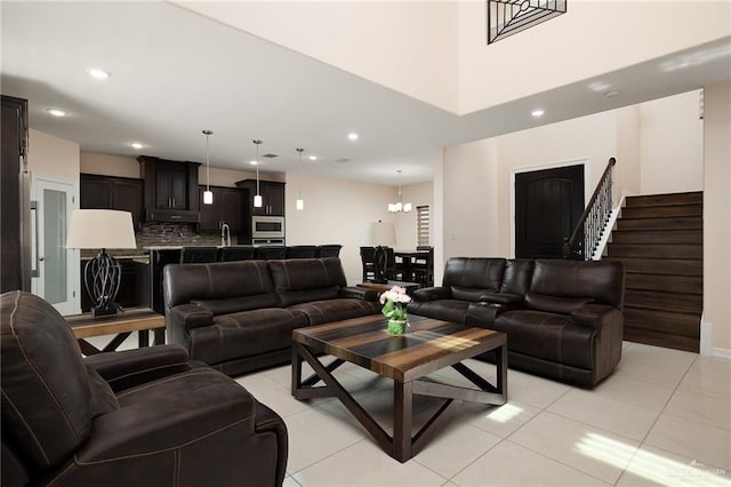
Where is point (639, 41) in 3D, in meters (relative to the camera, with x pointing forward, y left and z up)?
(3.20, -2.38, 1.75)

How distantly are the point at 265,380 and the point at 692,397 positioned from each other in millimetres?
3269

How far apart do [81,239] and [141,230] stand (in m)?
4.95

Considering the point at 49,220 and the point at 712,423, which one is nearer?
the point at 712,423

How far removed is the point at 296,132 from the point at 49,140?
3511 millimetres

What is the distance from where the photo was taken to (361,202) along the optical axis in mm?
9656

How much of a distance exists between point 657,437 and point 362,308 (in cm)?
255

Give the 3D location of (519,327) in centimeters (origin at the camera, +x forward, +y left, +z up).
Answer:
(318, -133, -73)

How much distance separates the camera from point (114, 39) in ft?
9.05

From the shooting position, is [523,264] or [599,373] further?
[523,264]

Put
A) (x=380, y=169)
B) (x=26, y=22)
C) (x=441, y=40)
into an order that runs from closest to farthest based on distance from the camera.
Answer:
(x=26, y=22) < (x=441, y=40) < (x=380, y=169)

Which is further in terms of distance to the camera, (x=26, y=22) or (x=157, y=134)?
(x=157, y=134)

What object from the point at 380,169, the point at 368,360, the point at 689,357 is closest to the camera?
the point at 368,360

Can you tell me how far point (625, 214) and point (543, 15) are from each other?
3601 mm

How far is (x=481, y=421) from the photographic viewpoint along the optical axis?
2379 millimetres

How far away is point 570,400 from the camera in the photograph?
2670 mm

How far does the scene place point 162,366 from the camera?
188 centimetres

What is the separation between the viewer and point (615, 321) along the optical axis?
311cm

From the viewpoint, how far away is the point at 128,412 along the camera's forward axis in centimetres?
123

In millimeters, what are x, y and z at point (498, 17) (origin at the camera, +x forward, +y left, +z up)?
(4289, -1554, 2635)

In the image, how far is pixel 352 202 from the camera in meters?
9.47

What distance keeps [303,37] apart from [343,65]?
432mm

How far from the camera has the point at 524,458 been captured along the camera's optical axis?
6.48 ft
